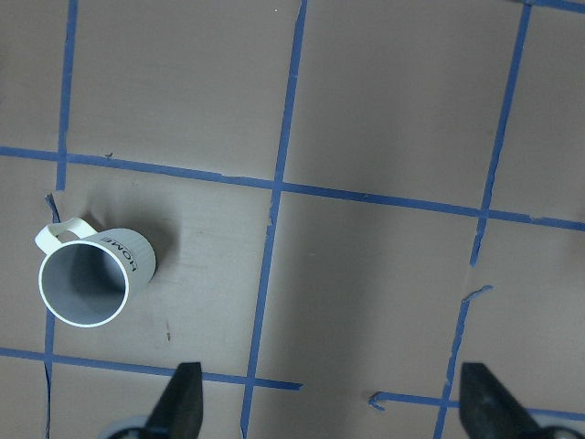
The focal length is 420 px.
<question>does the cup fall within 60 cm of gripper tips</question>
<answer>yes</answer>
